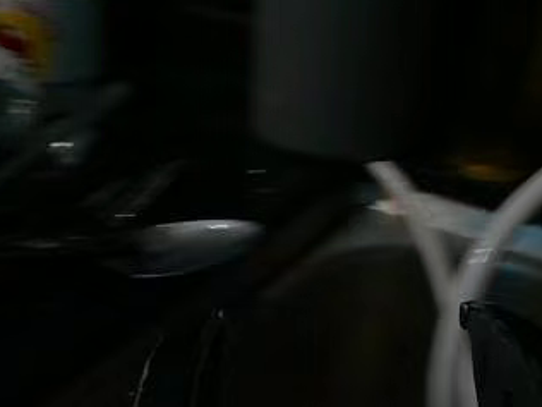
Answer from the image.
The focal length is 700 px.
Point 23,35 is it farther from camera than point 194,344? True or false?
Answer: true
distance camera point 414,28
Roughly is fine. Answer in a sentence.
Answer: The range from the camera to point 414,28 is 16 inches.
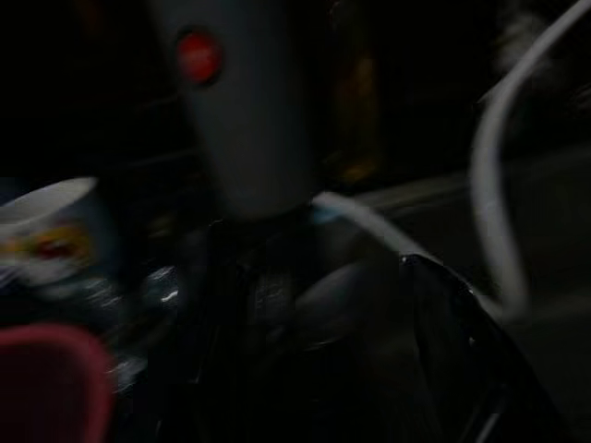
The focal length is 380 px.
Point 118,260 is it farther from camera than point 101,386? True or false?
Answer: true
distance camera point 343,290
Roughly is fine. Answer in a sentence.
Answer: The range from the camera to point 343,290 is 11 inches.
